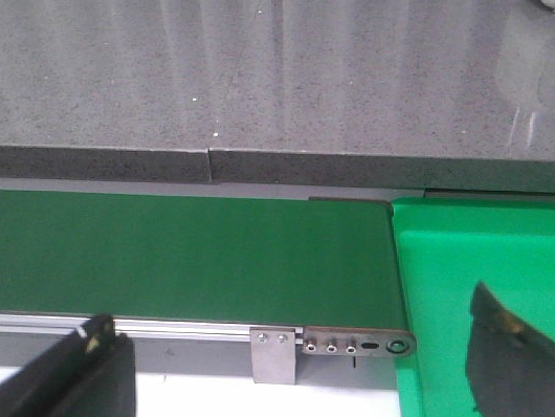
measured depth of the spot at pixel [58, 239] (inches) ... 17.9
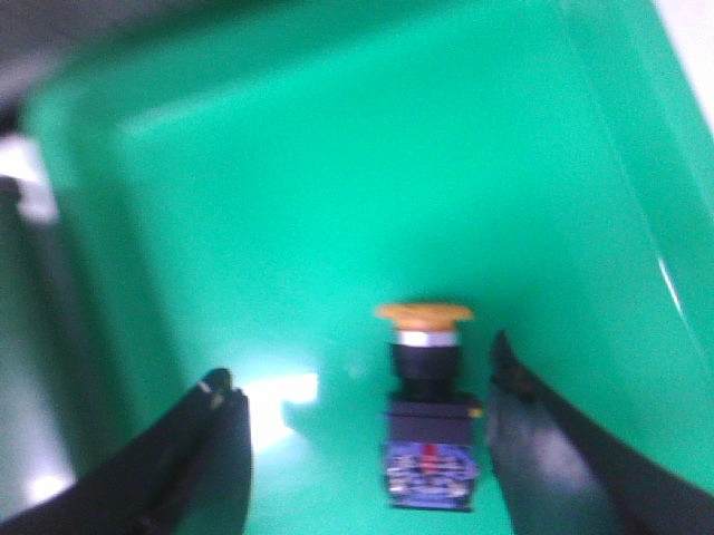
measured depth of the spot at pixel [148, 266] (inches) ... 9.5
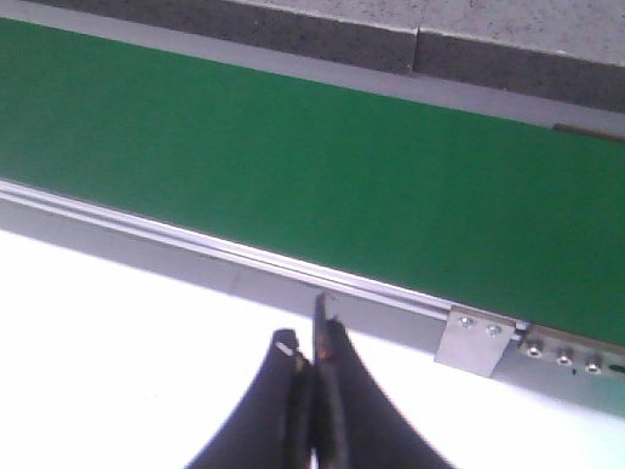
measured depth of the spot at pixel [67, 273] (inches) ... 16.4
